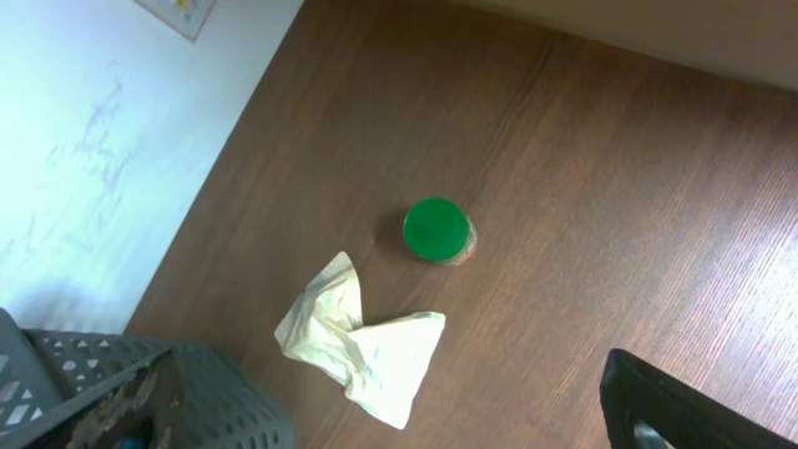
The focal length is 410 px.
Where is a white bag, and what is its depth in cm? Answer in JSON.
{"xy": [372, 357], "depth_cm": 45.5}
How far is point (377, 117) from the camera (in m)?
0.57
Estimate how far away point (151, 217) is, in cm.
62.9
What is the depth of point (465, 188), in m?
0.51
